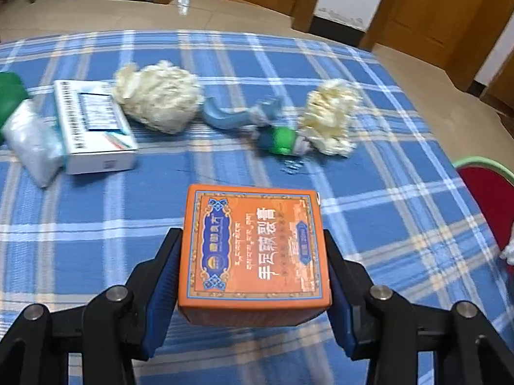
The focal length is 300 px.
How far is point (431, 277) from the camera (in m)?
0.19
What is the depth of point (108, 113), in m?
0.20
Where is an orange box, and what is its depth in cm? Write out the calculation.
Pixel: (254, 256)
Endpoints: (181, 249), (325, 248)
Size in the image = √((325 − 181)² + (249 − 248)²) = 144 px
Physical size ≈ 4.6 cm
Distance from the camera = focal length × physical size ÷ size in the image = 300 × 4.6 ÷ 144 = 9.6 cm
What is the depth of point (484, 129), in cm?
154.8
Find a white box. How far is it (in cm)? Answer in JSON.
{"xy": [96, 129], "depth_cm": 18.3}
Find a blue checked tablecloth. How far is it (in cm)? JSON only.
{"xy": [13, 251], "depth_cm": 13.9}
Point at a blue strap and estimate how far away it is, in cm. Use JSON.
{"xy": [237, 117], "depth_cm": 22.5}
